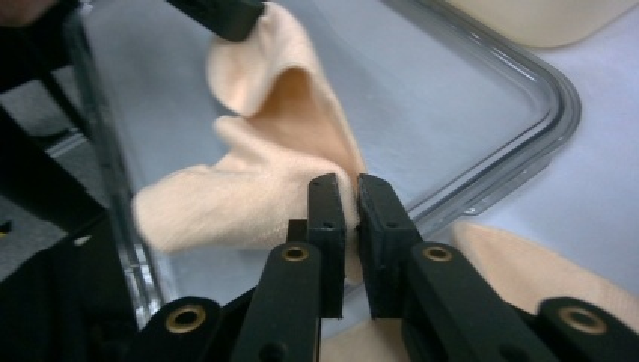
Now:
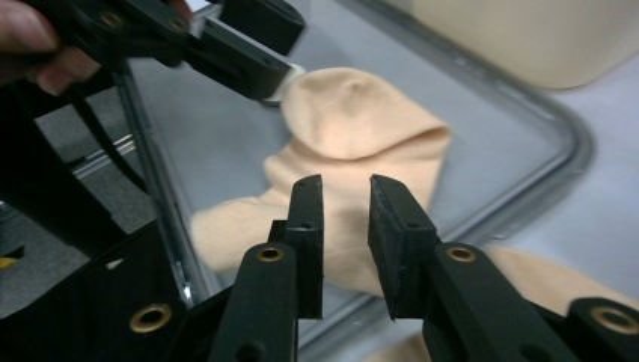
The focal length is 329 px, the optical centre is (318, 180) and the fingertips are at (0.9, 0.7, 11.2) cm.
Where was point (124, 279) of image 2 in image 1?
[92, 256]
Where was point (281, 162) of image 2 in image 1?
[234, 123]
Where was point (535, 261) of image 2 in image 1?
[505, 239]
